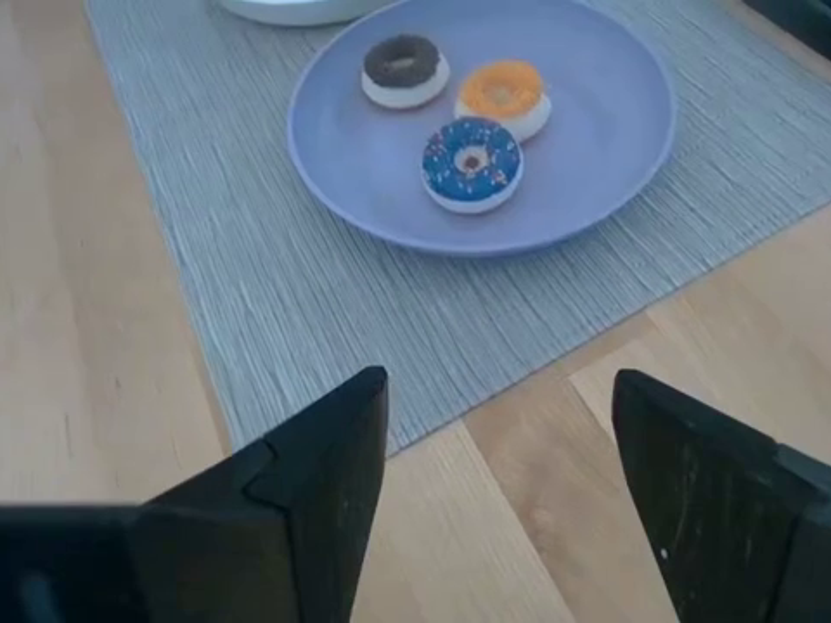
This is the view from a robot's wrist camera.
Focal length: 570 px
> Which side would I find the lilac plate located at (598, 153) on relative to my fingers, left or right?
Right.
> wrist camera vertical offset from the gripper axis to the lilac plate
Up: 3.0 centimetres.
> how far r the fingers from the blue donut
18.9 centimetres.
> Give the depth of the lilac plate relative to the camera.
29.3 centimetres.
